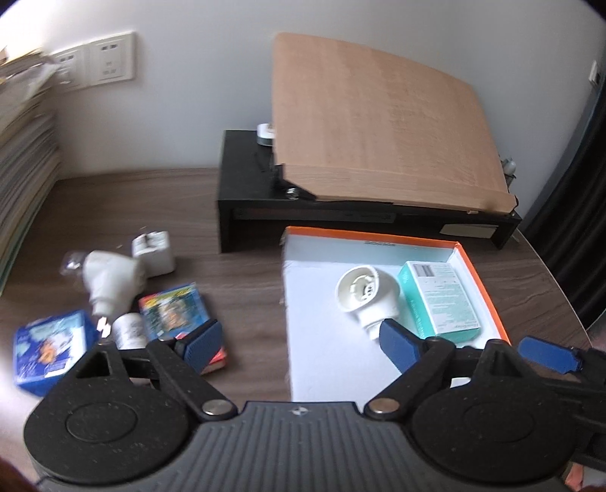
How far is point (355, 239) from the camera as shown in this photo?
30.9 centimetres

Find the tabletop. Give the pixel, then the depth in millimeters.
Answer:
[242,276], 301 millimeters

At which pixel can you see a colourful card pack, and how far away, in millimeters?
[176, 312], 237 millimeters

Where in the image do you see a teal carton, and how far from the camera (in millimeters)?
(439, 301), 277 millimeters

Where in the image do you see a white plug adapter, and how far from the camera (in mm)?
[366,297], 263 mm

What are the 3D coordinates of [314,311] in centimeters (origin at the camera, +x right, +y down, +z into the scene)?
(1.2, 5.3, 28.4)

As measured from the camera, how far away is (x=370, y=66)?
13.26 inches

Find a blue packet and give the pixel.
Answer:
(51,348)

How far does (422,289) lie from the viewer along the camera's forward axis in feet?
0.930

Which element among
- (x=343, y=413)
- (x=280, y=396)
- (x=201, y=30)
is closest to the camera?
(x=343, y=413)

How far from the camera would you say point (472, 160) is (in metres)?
0.358

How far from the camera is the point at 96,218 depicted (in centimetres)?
32.2

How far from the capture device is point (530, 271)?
0.407 meters

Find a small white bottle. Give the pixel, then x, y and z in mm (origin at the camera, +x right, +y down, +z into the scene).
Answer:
(129, 333), at (-145, 62, 199)

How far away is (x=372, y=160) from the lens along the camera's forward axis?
310 millimetres

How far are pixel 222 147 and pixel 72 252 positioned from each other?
24.7 cm

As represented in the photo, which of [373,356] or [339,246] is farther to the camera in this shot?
[339,246]

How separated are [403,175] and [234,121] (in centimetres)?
27.7

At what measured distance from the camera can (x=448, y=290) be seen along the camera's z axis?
29.0 centimetres

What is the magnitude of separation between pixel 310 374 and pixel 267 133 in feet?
1.001

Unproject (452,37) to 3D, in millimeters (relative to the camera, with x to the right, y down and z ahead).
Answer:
(264, -389, 328)

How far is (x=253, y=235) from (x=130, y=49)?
0.349m

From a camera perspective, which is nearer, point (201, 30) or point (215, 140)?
point (201, 30)
